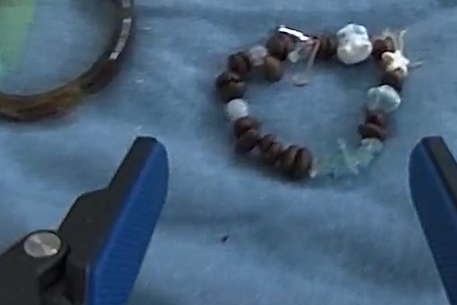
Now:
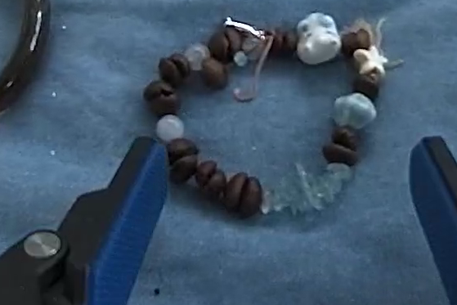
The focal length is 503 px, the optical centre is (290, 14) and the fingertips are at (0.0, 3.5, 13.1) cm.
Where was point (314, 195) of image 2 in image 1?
[352, 162]
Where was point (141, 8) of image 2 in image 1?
[211, 15]
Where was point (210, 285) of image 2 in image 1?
[269, 232]
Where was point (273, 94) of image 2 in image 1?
[319, 86]
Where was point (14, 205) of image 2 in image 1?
[104, 169]
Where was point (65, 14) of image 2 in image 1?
[148, 18]
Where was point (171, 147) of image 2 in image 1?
[237, 124]
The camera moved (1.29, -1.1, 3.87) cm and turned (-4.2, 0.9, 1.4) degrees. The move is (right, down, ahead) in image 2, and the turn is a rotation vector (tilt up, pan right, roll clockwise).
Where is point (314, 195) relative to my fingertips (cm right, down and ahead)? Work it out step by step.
Same point in image 1: (352, 162)
Lens distortion: small
Without the rotation = (352, 162) rotated by (4.2, -0.9, -1.4) degrees = (346, 121)
Parallax in y = 121 − 195 = -74 px
Pixels from centre = 121 − 14 = 107 px
Depth = (focal length × move down − pixels from centre × move ahead) / parallax = (503 × (-1.1) − 107 × 3.87) / (-74) = (-553.3 − 414.09) / (-74) = -967.39 / (-74) = 13.1 cm
Right of the camera ≈ 0.6 cm
Down from the camera ≈ 4.9 cm
Offset = (right, down, depth) − fingertips = (0.6, 4.9, 13.1) − (0.0, 3.5, 13.1) = (0.6, 1.4, 0.0) cm
Between the fingers? maybe
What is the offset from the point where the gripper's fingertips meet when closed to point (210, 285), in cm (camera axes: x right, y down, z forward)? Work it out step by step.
Same point in image 1: (269, 232)
Lens distortion: too large to triangulate
Depth by eye ≈ 11.3 cm
Right of the camera ≈ -2.0 cm
Down from the camera ≈ 6.9 cm
Offset = (right, down, depth) − fingertips = (-2.0, 6.9, 11.3) − (0.0, 3.5, 13.1) = (-2.0, 3.4, -1.8) cm
Between the fingers? no
